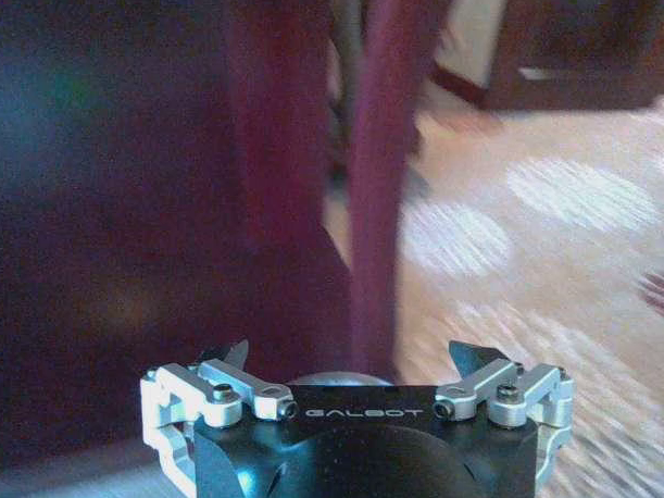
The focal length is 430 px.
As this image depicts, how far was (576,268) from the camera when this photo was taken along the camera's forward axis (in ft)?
3.47

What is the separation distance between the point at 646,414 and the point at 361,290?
580 mm

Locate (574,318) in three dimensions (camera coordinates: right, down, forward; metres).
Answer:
(0.529, 0.151, 0.925)

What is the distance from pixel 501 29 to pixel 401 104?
1.59 meters

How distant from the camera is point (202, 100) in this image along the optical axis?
0.76 m

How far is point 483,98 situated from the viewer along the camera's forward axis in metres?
1.89

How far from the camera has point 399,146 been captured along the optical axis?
0.50 meters

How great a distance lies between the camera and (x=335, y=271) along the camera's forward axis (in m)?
0.93

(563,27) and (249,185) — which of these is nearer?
(249,185)

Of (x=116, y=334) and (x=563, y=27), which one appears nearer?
(x=116, y=334)

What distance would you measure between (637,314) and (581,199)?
19.53 inches

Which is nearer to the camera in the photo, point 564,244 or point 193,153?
point 193,153

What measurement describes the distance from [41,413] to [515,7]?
198.3 centimetres

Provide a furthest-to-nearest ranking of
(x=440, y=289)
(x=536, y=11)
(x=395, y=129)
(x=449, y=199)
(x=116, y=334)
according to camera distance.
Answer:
(x=536, y=11) → (x=449, y=199) → (x=440, y=289) → (x=116, y=334) → (x=395, y=129)

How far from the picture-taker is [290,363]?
0.75m

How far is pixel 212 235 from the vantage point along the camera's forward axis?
3.008ft

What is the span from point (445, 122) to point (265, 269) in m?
1.20

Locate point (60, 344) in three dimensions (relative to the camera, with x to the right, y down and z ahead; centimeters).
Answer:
(-48.7, 17.1, 75.2)

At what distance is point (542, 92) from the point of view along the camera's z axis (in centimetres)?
188.6

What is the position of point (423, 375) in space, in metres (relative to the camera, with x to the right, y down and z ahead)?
(0.172, 0.239, 0.801)

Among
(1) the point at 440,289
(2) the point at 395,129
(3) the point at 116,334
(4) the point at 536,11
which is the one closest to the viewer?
(2) the point at 395,129

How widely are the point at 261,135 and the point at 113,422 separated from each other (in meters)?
0.56

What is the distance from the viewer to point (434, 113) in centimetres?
186.0
